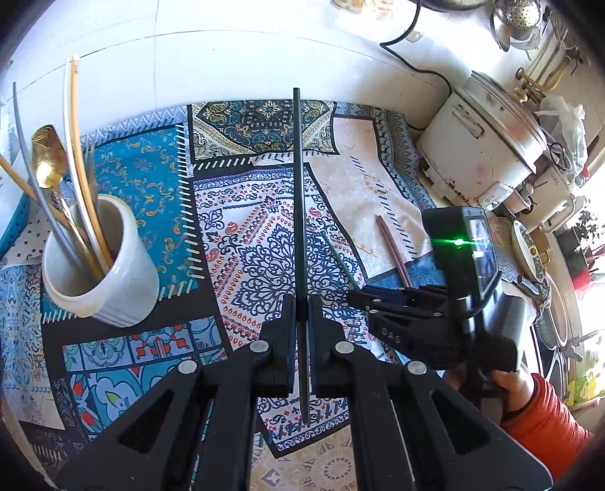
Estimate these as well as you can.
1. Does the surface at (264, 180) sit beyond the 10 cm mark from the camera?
yep
